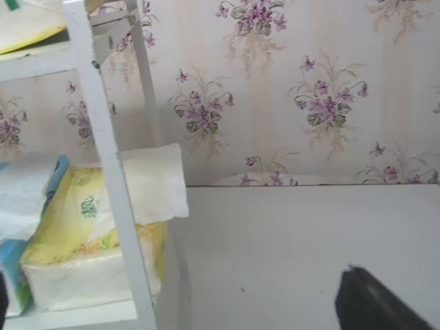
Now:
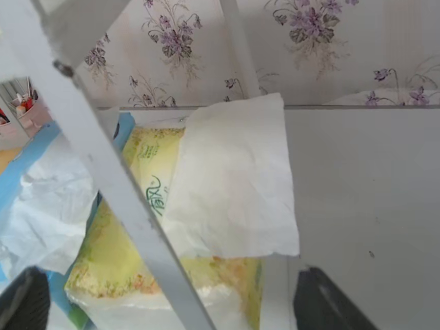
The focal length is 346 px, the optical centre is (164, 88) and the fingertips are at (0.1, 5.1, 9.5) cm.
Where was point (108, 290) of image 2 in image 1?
[55, 260]
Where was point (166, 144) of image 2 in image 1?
[95, 176]
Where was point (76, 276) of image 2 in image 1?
[28, 253]
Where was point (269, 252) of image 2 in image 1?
[171, 217]
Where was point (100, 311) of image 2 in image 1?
[45, 279]
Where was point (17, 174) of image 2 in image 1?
out of view
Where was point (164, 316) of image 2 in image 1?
[104, 268]
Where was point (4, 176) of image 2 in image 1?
out of view
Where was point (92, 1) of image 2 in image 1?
[101, 45]
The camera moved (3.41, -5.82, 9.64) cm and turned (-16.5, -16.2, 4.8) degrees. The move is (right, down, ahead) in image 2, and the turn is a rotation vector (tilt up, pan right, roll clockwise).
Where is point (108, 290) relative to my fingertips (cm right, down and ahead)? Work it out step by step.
In image 1: (55, 260)
Lens distortion: small
Without the rotation = (55, 260) rotated by (16.5, 16.2, -4.8) degrees = (171, 147)
Disparity in y = 147 - 290 = -143 px
Pixels from centre = 147 - 88 = 59 px
Depth = (focal length * move down - pixels from centre * move ahead) / disparity = (346 * (-5.82) - 59 * 9.64) / (-143) = (-2013.72 - 568.76) / (-143) = -2582.48 / (-143) = 18.1 cm
Right of the camera: about -3.0 cm
Down from the camera: about 9.9 cm
Offset = (right, down, depth) - fingertips = (-3.0, 9.9, 18.1) - (0.1, 5.1, 9.5) = (-3.1, 4.8, 8.6) cm
Is that point where the fingertips would close? no
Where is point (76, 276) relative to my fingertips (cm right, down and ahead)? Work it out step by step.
In image 1: (28, 253)
Lens distortion: small
Without the rotation = (28, 253) rotated by (16.5, 16.2, -4.8) degrees = (148, 142)
Disparity in y = 142 - 276 = -134 px
Pixels from centre = 142 - 88 = 54 px
Depth = (focal length * move down - pixels from centre * move ahead) / disparity = (346 * (-5.82) - 54 * 9.64) / (-134) = (-2013.72 - 520.56) / (-134) = -2534.28 / (-134) = 18.9 cm
Right of the camera: about -4.9 cm
Down from the camera: about 9.6 cm
Offset = (right, down, depth) - fingertips = (-4.9, 9.6, 18.9) - (0.1, 5.1, 9.5) = (-5.0, 4.5, 9.4) cm
Is that point where the fingertips would close? no
